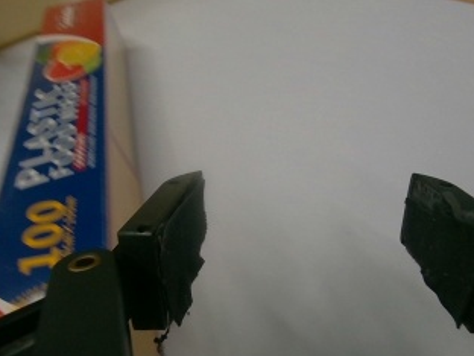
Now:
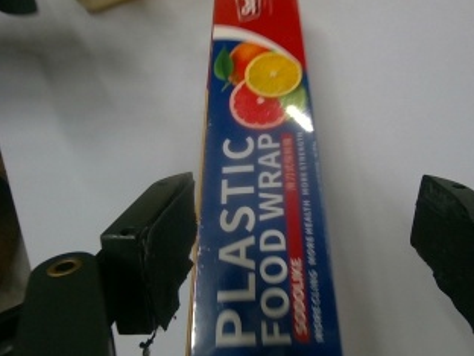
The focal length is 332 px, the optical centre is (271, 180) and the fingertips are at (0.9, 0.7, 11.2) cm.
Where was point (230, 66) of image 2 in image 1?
[49, 55]
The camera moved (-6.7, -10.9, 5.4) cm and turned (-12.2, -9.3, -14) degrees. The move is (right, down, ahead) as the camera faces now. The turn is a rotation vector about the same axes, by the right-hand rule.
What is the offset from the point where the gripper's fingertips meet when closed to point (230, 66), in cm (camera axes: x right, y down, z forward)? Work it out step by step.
Same point in image 1: (49, 55)
Lens distortion: small
With the camera's turn undone = (49, 55) rotated by (12.2, 9.3, 14) degrees = (143, -66)
Shift in y = -66 - 66 = -132 px
Pixels from centre = -66 - 180 = -246 px
Depth = (focal length · move down - pixels from centre · move ahead) / shift = (332 · (-10.9) - (-246) · 5.4) / (-132) = (-3618.8 - (-1328.4)) / (-132) = -2290.4 / (-132) = 17.4 cm
Right of the camera = (x - centre x) · depth / focal length = (230 - 271) · 17.4 / 332 = -2.1 cm
Down from the camera = (y - centre y) · depth / focal length = (66 - 180) · 17.4 / 332 = -6.0 cm
From the fingertips = (right, down, depth) - fingertips = (-2.1, -6.0, 17.4) - (0.9, 0.7, 11.2) = (-3.0, -6.7, 6.2) cm
Would the fingertips close on that exact spot? no
